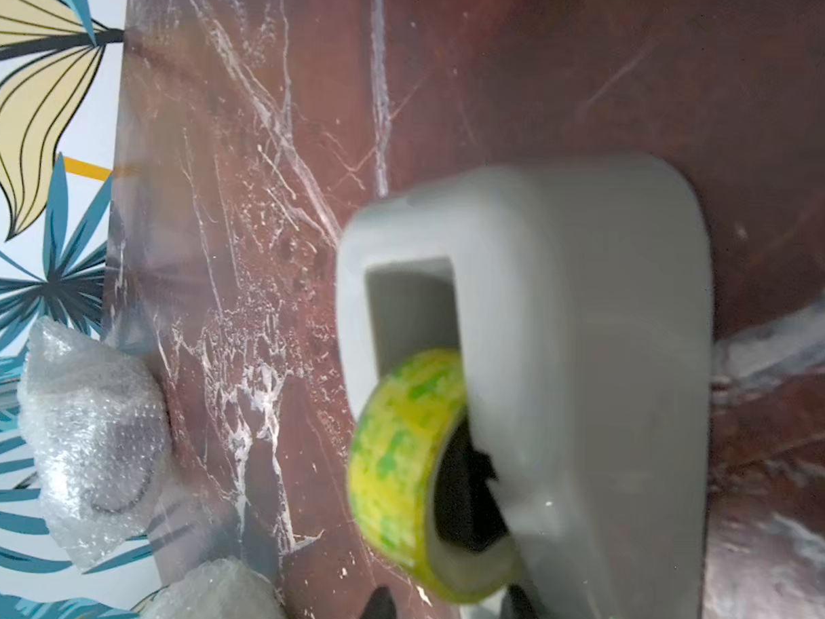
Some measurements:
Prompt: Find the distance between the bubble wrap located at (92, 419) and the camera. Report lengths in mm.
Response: 381 mm.

